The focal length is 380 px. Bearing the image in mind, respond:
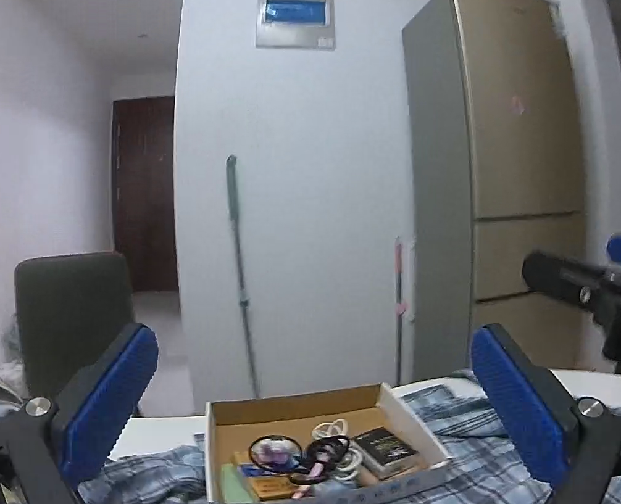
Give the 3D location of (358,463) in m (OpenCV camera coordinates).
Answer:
(0.046, 0.209, 0.330)

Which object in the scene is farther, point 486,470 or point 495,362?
point 486,470

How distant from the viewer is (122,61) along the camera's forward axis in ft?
10.44

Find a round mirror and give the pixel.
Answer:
(275, 451)

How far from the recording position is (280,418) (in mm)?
470

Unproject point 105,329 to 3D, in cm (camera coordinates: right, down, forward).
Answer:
(-58.7, 23.6, 96.8)

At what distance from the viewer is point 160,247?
151.83 inches

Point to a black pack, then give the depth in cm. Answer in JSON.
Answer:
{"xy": [386, 445], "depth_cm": 36.0}

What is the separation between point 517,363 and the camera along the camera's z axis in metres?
0.09

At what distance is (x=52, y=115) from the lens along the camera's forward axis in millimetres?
2286

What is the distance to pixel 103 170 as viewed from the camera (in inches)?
138.05

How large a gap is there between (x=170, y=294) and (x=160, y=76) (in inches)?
94.67

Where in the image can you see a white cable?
(331, 429)

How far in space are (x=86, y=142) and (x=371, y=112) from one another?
287.4cm

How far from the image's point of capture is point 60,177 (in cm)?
253.4

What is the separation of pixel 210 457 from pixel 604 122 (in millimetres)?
1710

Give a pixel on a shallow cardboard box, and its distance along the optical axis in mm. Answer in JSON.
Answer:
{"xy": [393, 414], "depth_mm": 460}

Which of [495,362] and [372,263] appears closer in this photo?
[495,362]

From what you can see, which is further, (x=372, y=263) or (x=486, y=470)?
(x=372, y=263)

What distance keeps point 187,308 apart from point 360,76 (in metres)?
1.15

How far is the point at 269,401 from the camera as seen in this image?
0.46 m
